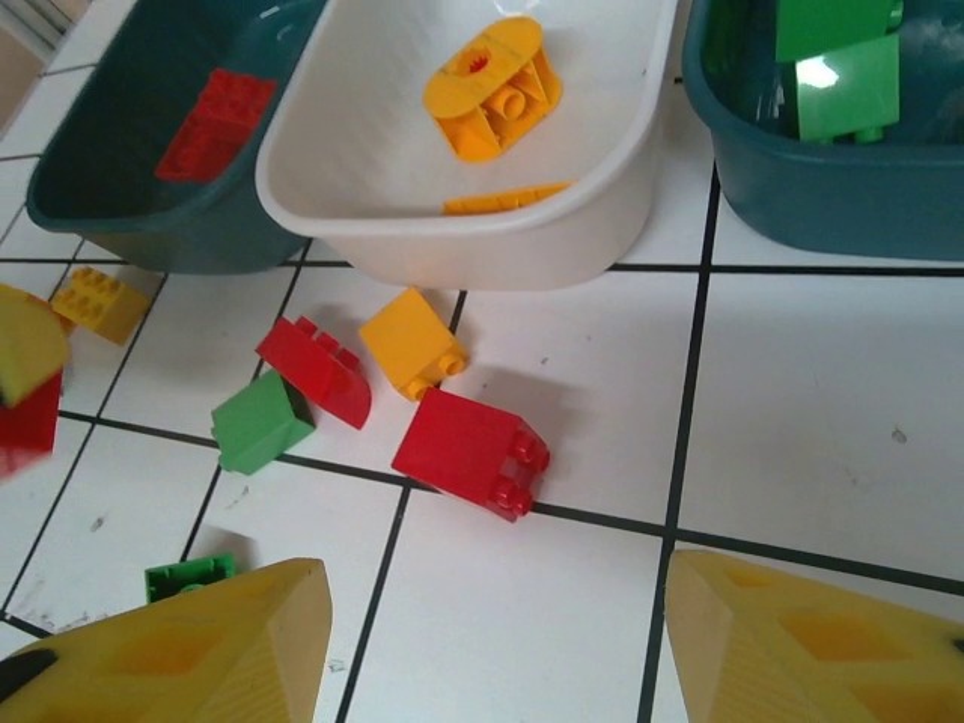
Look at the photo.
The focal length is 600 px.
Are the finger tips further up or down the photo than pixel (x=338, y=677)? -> up
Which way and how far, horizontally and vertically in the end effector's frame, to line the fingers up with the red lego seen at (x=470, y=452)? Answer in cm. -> 0.6 to the left, 4.0 down
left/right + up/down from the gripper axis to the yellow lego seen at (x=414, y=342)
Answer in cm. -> 3.0 to the left, 2.7 down
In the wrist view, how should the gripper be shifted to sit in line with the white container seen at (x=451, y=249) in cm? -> 1.3 to the left, 1.6 up
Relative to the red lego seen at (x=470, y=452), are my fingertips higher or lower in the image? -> lower
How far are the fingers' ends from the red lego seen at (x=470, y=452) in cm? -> 10.3
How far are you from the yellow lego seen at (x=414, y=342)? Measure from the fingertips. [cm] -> 15.9
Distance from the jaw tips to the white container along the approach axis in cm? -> 14.0
